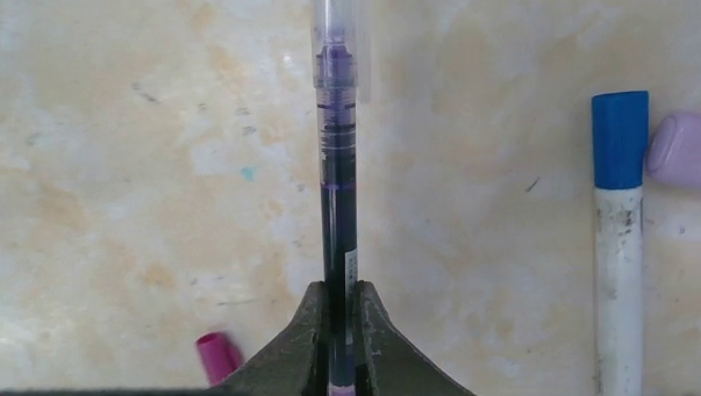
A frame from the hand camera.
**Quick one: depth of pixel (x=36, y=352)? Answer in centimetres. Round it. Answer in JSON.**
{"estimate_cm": 22}

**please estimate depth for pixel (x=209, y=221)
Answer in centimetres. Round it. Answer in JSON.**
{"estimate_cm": 20}

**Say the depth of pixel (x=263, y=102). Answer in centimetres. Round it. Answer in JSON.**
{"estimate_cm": 19}

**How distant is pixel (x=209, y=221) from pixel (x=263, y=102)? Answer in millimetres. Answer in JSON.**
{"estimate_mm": 51}

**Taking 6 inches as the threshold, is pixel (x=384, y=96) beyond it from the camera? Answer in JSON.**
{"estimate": true}

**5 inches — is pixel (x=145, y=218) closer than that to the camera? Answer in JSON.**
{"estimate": false}

